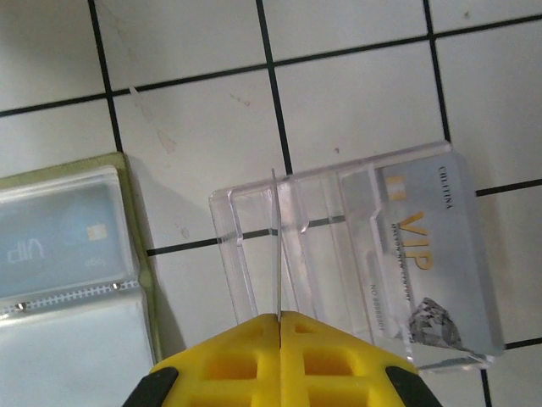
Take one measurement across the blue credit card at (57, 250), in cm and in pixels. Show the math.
True span ≈ 5.4 cm
Opposite edges: (48, 195), (64, 286)
Span in the image = √((64 - 48)² + (286 - 195)²) = 92 px
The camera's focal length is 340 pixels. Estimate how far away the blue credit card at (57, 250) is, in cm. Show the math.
Depth = focal length · true span / span in the image = 340 · 5.4 / 92 = 20.0 cm
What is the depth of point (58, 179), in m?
0.200
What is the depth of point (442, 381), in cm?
21.2
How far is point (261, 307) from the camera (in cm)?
20.8
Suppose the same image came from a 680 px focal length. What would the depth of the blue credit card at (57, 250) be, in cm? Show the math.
Depth = focal length · true span / span in the image = 680 · 5.4 / 92 = 39.9 cm
